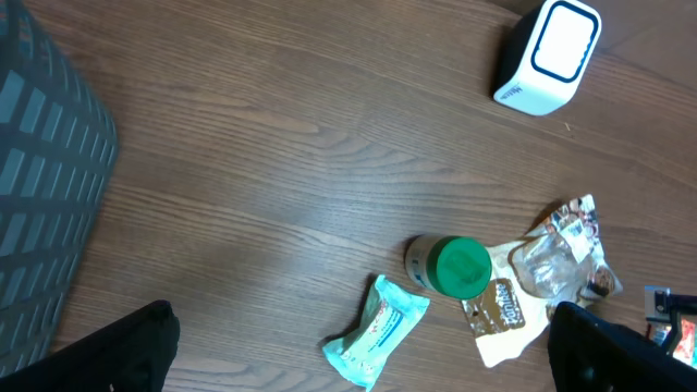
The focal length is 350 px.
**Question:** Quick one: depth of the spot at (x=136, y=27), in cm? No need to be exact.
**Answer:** 39

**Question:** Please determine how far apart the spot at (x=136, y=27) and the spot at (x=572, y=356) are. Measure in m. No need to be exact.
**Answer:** 0.48

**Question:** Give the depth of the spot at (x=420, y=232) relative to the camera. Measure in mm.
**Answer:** 452

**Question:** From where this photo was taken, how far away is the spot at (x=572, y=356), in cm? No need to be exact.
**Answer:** 7

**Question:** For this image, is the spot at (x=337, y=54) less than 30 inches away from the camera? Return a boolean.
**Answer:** true

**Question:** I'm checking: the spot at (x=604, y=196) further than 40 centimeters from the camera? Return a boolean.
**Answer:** true

